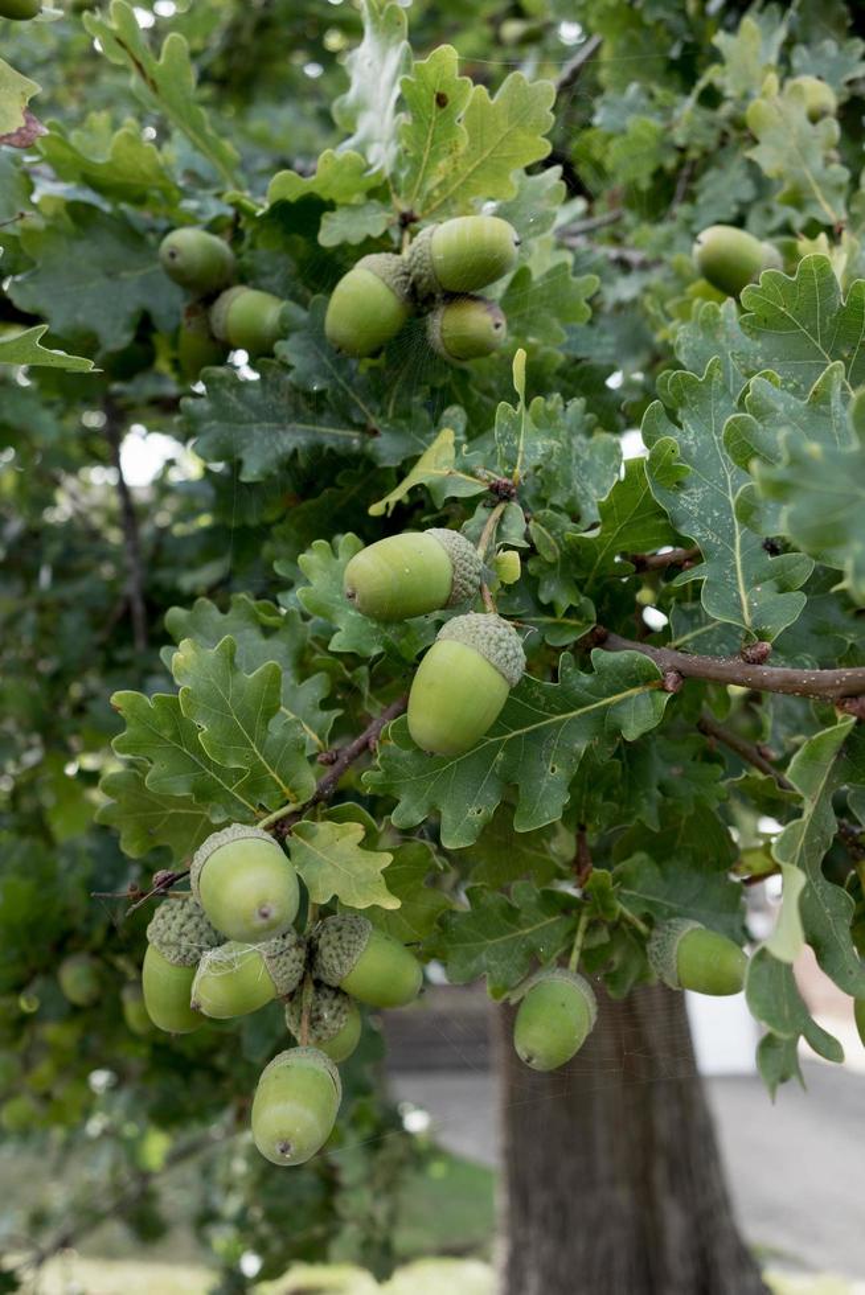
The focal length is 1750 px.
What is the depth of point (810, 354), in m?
0.40
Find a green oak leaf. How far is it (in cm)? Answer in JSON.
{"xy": [523, 748], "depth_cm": 37.8}
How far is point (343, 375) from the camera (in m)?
0.45
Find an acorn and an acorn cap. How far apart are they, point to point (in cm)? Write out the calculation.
Acorn: at (463, 682), depth ≈ 34.6 cm
Acorn cap: at (490, 642), depth ≈ 35.0 cm
Offset across the image ≈ 1.0 cm
Depth offset = 35.0 - 34.6 = 0.4 cm
Total distance = √(offset across the image² + depth offset²) = √(1.0² + 0.4²) = 1.1 cm
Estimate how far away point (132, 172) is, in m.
0.49
